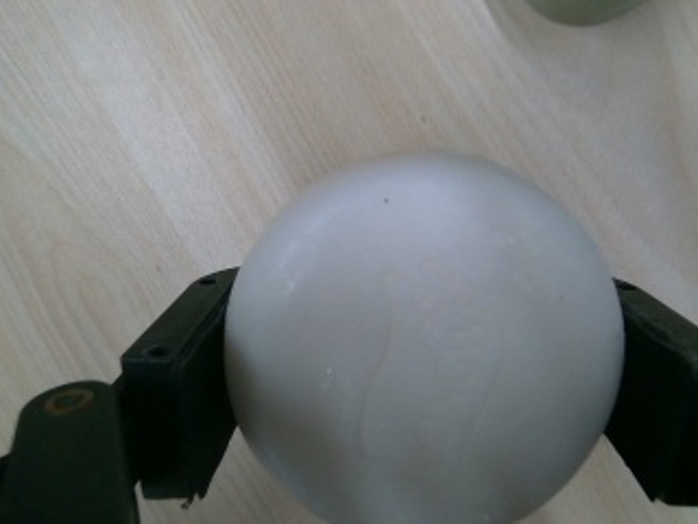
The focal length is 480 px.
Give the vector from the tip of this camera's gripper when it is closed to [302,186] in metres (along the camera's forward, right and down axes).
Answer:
(0.033, -0.026, -0.029)

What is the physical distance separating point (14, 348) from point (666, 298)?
0.685ft

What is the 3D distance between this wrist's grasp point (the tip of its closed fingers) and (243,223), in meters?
0.060

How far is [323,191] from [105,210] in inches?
4.21

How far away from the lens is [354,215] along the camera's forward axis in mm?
67

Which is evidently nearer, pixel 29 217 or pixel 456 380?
pixel 456 380

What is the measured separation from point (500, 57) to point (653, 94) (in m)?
0.045

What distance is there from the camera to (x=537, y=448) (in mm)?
69

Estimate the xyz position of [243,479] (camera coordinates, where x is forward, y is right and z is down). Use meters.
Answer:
(0.158, -0.035, 0.072)

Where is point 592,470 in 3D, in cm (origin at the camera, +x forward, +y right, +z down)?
(15.0, 7.9, 6.7)

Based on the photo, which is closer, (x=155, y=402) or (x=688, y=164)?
(x=155, y=402)

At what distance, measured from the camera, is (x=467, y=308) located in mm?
65

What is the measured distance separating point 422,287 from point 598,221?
100mm

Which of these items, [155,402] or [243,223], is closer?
[155,402]

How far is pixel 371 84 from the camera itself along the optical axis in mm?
140

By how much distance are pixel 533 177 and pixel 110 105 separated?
0.130 m

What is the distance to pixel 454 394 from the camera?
67mm

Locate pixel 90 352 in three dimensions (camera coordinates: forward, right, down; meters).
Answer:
(0.157, -0.084, 0.030)

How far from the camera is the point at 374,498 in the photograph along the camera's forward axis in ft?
0.233

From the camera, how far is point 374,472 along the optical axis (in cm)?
7.0

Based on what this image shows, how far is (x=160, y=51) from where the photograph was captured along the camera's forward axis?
14.3 cm

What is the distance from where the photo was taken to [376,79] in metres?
0.139

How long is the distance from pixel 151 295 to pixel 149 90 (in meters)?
0.063

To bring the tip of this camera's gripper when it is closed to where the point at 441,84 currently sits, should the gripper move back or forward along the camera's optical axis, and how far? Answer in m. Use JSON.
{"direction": "forward", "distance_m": 0.026}

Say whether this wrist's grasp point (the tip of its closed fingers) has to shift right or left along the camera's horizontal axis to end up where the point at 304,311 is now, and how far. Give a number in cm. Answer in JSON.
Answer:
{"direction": "left", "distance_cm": 1.8}
